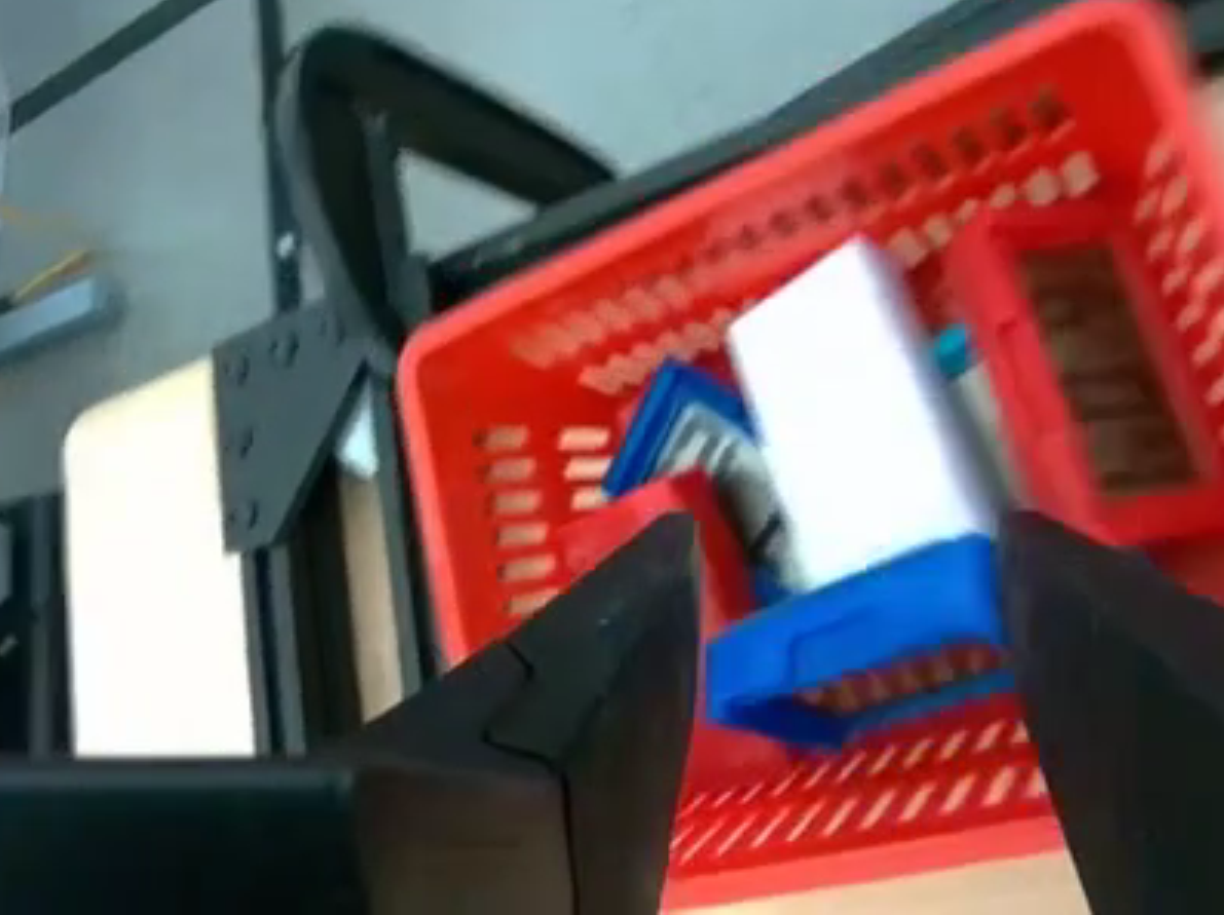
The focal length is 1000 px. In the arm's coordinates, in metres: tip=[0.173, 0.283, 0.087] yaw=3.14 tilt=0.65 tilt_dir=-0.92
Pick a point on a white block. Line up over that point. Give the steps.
White block: at (852, 426)
Going straight down, the gripper lands at: (941, 541)
Gap right in the picture ~ -0.019 m
Gap up in the picture ~ 0.019 m
Picture right, in the arm's axes = (cos(yaw), sin(yaw)) = (cos(3.14), sin(3.14)) = (-1.000, 0.002)
Picture up, in the arm's axes = (-sin(yaw), cos(yaw)) = (-0.002, -1.000)
Move = gap right * picture right + gap up * picture up = -0.019 * (-1.000, 0.002) + 0.019 * (-0.002, -1.000) = (0.019, -0.019) m
Target = tip + move = (0.173, 0.283) + (0.019, -0.019) = (0.192, 0.264) m
Length of the move = sqrt(0.019**2 + (-0.019)**2) = 0.027 m
Lined up before moving (within 0.02 m)? 0.027 >= 0.02, so no
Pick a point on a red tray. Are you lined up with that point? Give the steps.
Red tray: at (1145, 87)
Going straight down, the gripper lands at: (941, 541)
Gap right in the picture ~ 0.033 m
Gap up in the picture ~ 0.061 m
Picture right, in the arm's axes = (cos(yaw), sin(yaw)) = (cos(3.14), sin(3.14)) = (-1.000, 0.002)
Picture up, in the arm's axes = (-sin(yaw), cos(yaw)) = (-0.002, -1.000)
Move = gap right * picture right + gap up * picture up = 0.033 * (-1.000, 0.002) + 0.061 * (-0.002, -1.000) = (-0.033, -0.061) m
Target = tip + move = (0.173, 0.283) + (-0.033, -0.061) = (0.140, 0.222) m
Length of the move = sqrt((-0.033)**2 + (-0.061)**2) = 0.069 m
Lined up (within 0.02 m)? 0.069 >= 0.02, so no
